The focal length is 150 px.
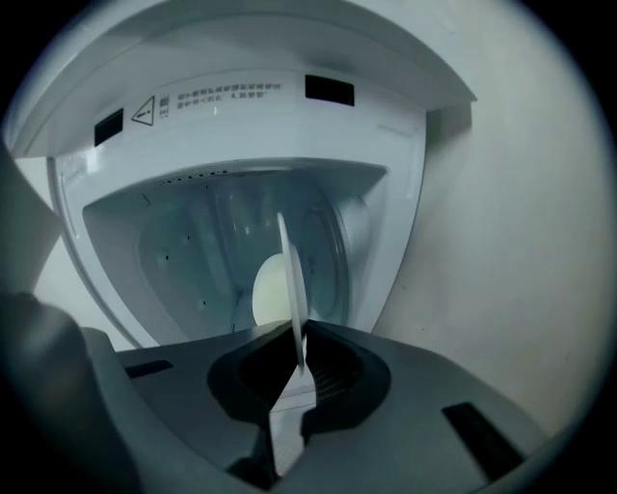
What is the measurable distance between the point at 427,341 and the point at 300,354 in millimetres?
118

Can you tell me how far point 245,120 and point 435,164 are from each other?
130 millimetres

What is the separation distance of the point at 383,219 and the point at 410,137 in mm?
55

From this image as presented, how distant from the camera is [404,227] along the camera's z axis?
97 mm

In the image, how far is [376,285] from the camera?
12.1cm

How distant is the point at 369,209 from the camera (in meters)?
0.101

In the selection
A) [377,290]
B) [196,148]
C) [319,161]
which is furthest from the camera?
[377,290]

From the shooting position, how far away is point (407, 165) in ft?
0.242

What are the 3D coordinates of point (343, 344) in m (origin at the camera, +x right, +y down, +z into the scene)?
(0.019, 0.053, 0.068)

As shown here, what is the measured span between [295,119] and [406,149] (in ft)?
0.219

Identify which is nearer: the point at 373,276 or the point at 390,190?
the point at 390,190

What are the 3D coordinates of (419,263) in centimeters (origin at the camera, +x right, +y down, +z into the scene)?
(10.0, 1.6, 11.2)

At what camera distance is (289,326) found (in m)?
0.092

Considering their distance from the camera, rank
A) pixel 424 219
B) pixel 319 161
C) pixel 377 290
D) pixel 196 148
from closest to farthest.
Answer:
pixel 196 148 < pixel 319 161 < pixel 424 219 < pixel 377 290

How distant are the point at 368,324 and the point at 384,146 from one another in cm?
16.9

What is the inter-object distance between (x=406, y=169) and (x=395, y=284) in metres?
0.116

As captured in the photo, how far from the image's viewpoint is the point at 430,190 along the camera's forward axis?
0.093 m

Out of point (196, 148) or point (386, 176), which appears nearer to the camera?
point (196, 148)

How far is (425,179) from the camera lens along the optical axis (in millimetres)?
95

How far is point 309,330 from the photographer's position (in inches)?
3.71

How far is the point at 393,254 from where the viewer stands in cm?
10.7

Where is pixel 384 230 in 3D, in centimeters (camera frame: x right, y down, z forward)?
(5.3, -1.2, 9.6)

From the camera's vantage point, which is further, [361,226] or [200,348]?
[361,226]
